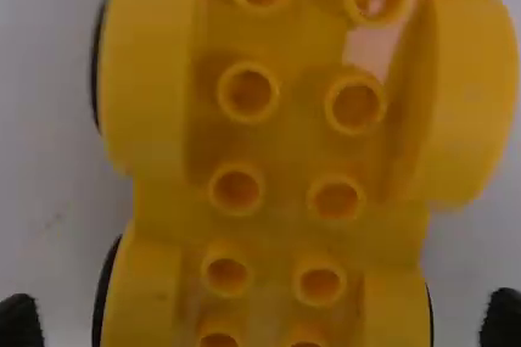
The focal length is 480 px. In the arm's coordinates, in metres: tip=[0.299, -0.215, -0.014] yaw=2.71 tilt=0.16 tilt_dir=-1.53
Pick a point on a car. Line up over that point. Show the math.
Car: at (280, 220)
Spot straight below the gripper: (262, 318)
Gap right in the image: about 0.004 m
Gap up in the image: about 0.026 m
Image right, in the arm's axes = (cos(yaw), sin(yaw)) = (cos(2.71), sin(2.71)) = (-0.908, 0.418)
Image up, in the arm's axes = (-sin(yaw), cos(yaw)) = (-0.418, -0.908)
Move = gap right * image right + gap up * image up = 0.004 * (-0.908, 0.418) + 0.026 * (-0.418, -0.908) = (-0.014, -0.022) m
Target = tip + move = (0.299, -0.215) + (-0.014, -0.022) = (0.285, -0.237) m
Length of the move = sqrt((-0.014)^2 + (-0.022)^2) = 0.026 m
Lined up already (within 0.02 m)? 0.026 >= 0.02, so no
